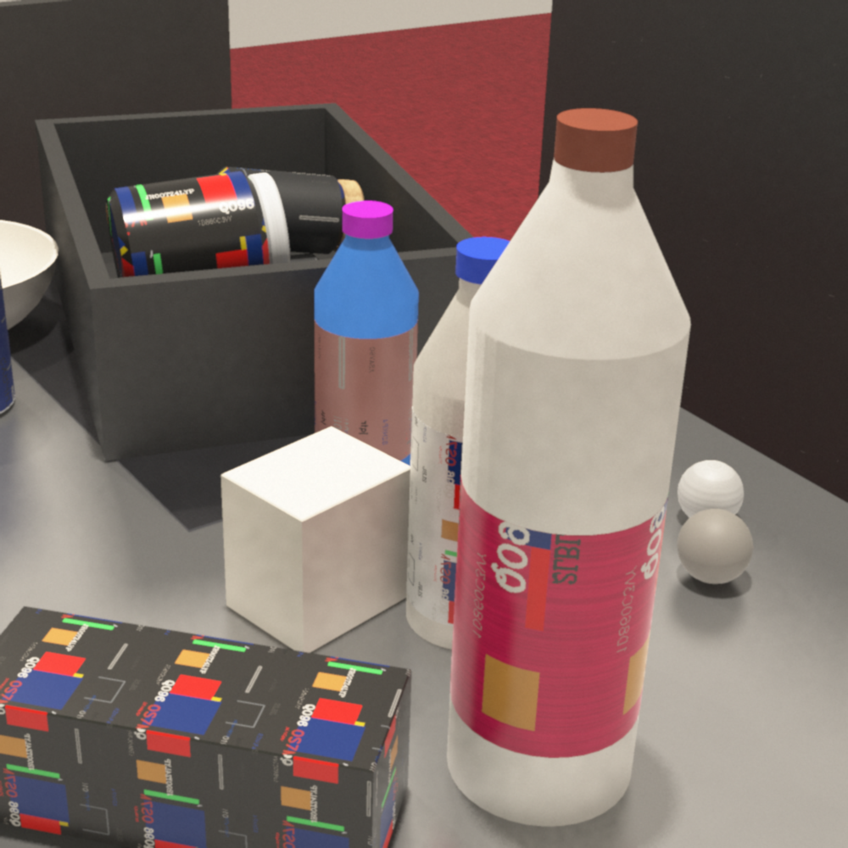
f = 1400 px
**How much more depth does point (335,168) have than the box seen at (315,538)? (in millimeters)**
Seen from the camera, point (335,168) lies further off than the box seen at (315,538) by about 512 mm.

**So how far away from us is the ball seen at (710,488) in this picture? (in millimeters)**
The depth of the ball seen at (710,488) is 838 mm.

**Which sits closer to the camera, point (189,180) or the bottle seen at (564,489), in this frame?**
Point (189,180) and the bottle seen at (564,489) differ in depth, and the closer of them is the bottle seen at (564,489).

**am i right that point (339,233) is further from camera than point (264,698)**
yes

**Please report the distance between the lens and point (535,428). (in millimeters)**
The distance from the camera to point (535,428) comes out to 538 mm.

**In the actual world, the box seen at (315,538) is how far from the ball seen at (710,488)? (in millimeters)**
Taking depth into account, the box seen at (315,538) and the ball seen at (710,488) are 263 mm apart.

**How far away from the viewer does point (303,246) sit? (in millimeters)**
Relative to the camera, point (303,246) sits at a depth of 1078 mm.

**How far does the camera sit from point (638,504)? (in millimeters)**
The distance from the camera to point (638,504) is 559 mm.

